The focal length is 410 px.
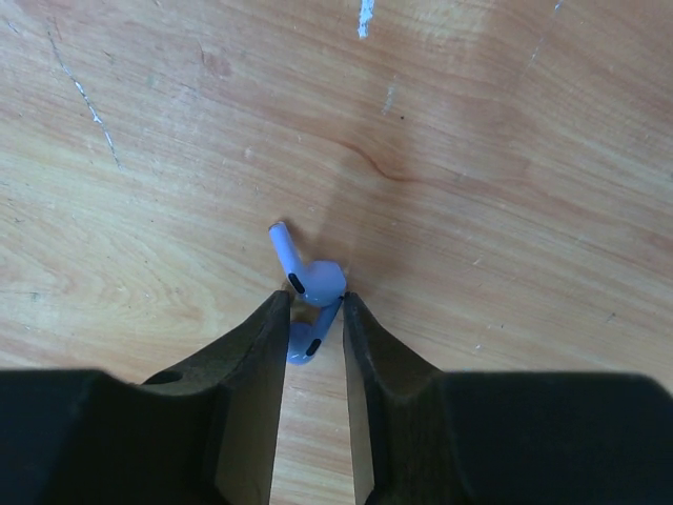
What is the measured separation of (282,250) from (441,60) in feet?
0.25

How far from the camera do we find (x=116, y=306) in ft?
0.52

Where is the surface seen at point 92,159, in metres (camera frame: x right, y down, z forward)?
(-0.079, -0.029, 0.132)

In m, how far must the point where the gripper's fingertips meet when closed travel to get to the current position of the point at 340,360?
0.03

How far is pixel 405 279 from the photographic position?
14.6 cm

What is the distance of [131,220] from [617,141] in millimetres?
158

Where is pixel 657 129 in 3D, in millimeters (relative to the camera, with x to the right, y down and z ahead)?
(95, -35, 119)

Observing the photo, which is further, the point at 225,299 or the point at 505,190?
the point at 225,299

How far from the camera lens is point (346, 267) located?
14.5 centimetres

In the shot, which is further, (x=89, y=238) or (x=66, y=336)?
(x=66, y=336)

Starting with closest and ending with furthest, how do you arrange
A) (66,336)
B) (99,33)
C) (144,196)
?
(99,33)
(144,196)
(66,336)

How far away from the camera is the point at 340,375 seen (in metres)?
0.17

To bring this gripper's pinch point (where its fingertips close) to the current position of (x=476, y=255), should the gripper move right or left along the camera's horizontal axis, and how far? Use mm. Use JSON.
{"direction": "right", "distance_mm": 56}

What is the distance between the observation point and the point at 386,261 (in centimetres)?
14.3

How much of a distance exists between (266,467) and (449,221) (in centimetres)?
9.1

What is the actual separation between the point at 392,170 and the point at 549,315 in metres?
0.08

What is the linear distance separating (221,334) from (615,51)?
0.519ft

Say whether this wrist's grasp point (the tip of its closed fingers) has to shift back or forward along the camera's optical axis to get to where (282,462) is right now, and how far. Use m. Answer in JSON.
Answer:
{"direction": "forward", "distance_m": 0.045}

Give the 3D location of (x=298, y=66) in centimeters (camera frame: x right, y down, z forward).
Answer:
(-1.0, -5.2, 11.7)

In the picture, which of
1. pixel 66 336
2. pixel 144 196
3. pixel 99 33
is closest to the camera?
pixel 99 33

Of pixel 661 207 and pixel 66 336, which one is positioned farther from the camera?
pixel 66 336

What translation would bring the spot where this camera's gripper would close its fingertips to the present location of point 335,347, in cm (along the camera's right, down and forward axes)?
(0.7, 1.9, 1.2)

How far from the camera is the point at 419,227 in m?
0.14

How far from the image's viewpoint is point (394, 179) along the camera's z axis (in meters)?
0.13

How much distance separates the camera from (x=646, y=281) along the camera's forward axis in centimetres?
14.2

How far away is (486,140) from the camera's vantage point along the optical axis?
4.84 inches

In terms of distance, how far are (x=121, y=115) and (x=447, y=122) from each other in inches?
3.91
